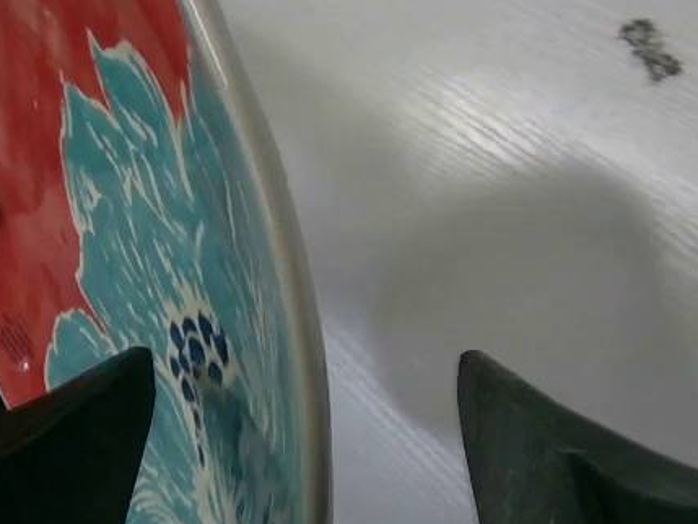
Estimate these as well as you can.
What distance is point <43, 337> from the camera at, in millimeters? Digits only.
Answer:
223
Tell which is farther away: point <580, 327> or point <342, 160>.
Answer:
point <342, 160>
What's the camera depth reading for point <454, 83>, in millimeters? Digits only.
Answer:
293
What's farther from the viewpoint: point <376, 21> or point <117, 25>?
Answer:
point <376, 21>
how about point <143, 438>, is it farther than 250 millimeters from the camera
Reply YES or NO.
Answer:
NO
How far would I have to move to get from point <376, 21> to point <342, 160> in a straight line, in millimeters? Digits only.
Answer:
70
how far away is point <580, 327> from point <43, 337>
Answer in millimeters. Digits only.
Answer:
204
